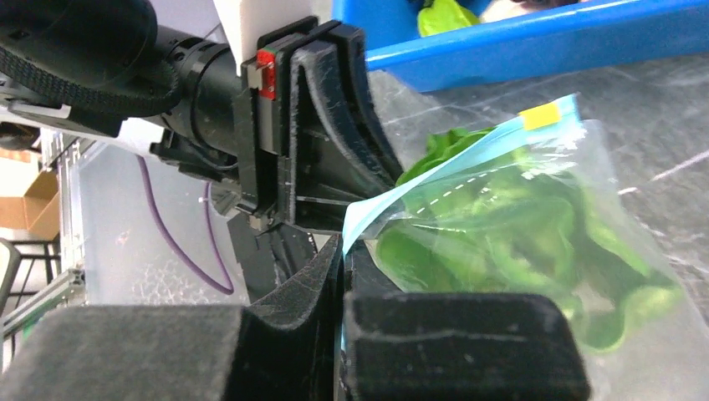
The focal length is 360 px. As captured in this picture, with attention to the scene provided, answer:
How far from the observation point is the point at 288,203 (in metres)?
0.19

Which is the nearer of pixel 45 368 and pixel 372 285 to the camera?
pixel 45 368

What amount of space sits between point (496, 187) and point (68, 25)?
0.606 ft

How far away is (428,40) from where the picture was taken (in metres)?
0.28

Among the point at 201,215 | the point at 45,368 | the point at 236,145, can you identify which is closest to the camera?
the point at 45,368

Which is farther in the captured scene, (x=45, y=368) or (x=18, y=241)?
(x=18, y=241)

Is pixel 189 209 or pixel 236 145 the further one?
pixel 189 209

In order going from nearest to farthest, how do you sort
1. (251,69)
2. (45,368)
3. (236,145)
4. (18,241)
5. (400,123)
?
(45,368) → (251,69) → (236,145) → (400,123) → (18,241)

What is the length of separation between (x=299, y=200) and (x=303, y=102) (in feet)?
0.19

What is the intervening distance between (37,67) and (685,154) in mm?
428

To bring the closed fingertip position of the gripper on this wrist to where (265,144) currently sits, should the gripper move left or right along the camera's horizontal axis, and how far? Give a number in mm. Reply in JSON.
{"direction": "left", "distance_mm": 39}

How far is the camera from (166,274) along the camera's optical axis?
568mm

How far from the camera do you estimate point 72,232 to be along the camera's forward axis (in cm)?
73.5

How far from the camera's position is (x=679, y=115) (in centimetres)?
30.2

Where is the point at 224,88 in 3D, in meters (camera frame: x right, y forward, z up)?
(-0.068, 0.179, 0.055)

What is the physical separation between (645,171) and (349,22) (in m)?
0.29

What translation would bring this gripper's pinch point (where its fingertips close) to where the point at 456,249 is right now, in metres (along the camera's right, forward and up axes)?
(0.050, 0.017, -0.005)

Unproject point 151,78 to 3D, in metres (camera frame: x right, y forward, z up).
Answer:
(-0.106, 0.182, 0.061)

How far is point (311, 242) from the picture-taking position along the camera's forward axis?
0.45m

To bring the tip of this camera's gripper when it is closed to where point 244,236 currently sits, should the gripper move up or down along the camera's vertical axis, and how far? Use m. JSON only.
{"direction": "down", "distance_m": 0.034}

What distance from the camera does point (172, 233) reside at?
57.7cm

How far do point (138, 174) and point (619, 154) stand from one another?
0.72 metres

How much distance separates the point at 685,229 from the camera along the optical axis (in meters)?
0.29

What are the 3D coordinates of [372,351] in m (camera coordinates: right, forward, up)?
(0.001, 0.031, -0.013)

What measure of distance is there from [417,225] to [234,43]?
4.23 inches

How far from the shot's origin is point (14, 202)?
7.229 feet

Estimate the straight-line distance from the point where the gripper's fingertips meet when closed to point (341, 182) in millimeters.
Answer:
51
